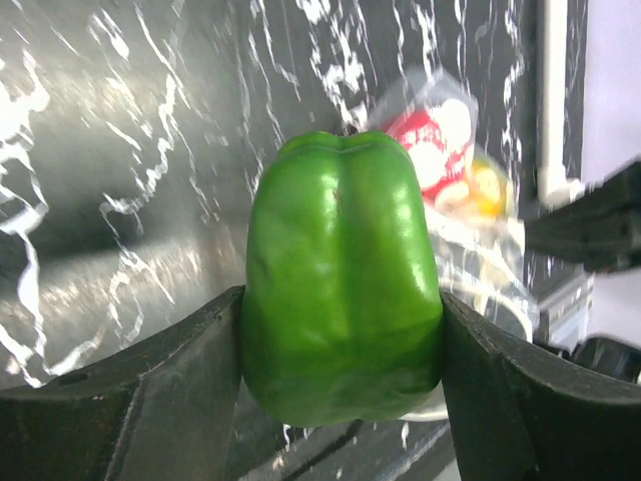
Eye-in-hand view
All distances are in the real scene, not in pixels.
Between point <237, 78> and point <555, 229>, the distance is 26.2 cm.
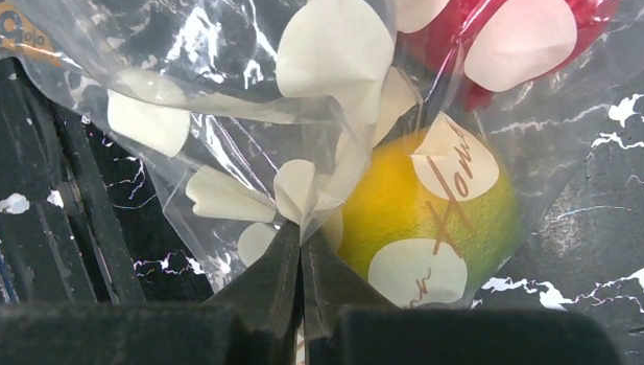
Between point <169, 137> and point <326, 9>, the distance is 6.1 cm.
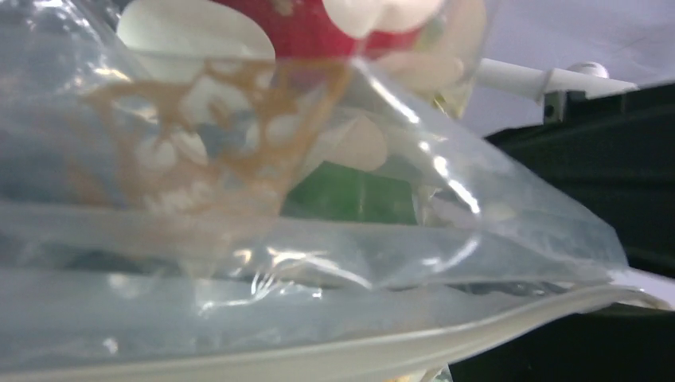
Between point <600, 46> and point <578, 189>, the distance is 45.6 cm.
